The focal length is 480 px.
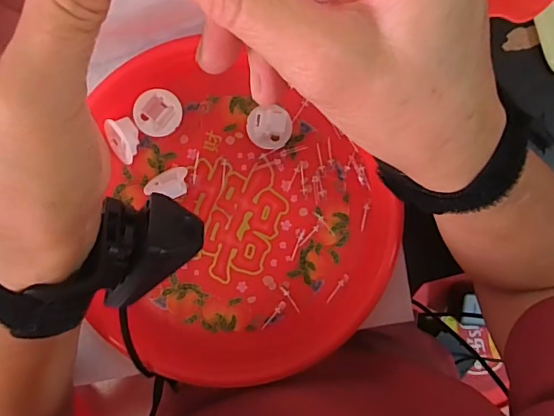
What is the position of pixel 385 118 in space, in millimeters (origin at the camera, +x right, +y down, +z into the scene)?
(32, -26, 140)

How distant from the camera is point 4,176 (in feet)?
0.486

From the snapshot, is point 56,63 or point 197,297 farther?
point 197,297

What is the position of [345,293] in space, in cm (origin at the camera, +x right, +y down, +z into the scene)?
(5.1, 6.3, 35.7)

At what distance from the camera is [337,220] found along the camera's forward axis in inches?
14.29

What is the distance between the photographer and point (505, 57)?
14.79 inches

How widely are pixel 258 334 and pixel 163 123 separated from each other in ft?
0.558

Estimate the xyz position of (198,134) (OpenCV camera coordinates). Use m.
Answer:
(-0.058, -0.054, 0.356)

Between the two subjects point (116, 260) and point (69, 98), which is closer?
point (69, 98)

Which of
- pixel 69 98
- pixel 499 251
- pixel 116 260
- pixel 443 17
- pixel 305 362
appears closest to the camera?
pixel 443 17

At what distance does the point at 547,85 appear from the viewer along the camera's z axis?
0.377 meters

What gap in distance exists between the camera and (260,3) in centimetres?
12.9

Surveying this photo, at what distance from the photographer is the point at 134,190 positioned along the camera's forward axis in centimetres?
35.7

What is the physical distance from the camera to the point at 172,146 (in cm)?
35.7

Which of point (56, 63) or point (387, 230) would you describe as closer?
point (56, 63)

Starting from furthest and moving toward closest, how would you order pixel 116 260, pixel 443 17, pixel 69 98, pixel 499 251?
pixel 499 251 > pixel 116 260 > pixel 69 98 > pixel 443 17

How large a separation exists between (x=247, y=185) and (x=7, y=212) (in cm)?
21.4

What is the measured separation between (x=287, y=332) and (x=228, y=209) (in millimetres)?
102

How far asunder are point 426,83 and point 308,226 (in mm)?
232

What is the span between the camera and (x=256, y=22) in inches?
5.19

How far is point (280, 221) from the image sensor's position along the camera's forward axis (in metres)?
0.362

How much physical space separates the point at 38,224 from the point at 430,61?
13.3cm
